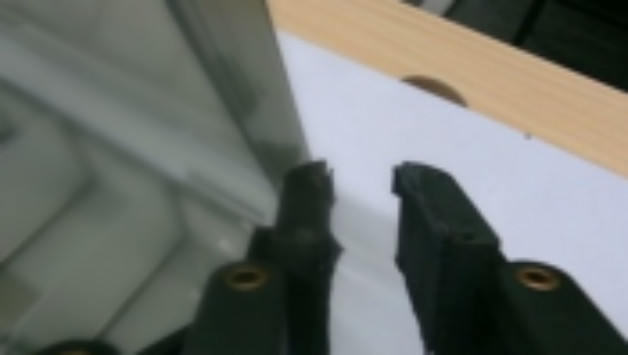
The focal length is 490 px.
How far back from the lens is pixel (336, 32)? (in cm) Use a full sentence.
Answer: In this image, the depth of pixel (336, 32) is roughly 31.0 cm.
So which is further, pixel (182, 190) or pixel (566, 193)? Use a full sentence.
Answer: Between pixel (182, 190) and pixel (566, 193), the object deeper in the scene is pixel (566, 193).
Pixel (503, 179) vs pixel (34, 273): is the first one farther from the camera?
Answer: yep
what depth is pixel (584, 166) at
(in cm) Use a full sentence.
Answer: Pixel (584, 166) lies at roughly 22.7 cm from the camera.
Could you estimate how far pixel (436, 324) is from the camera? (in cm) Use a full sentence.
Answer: The camera sees pixel (436, 324) at a depth of 7.9 cm.
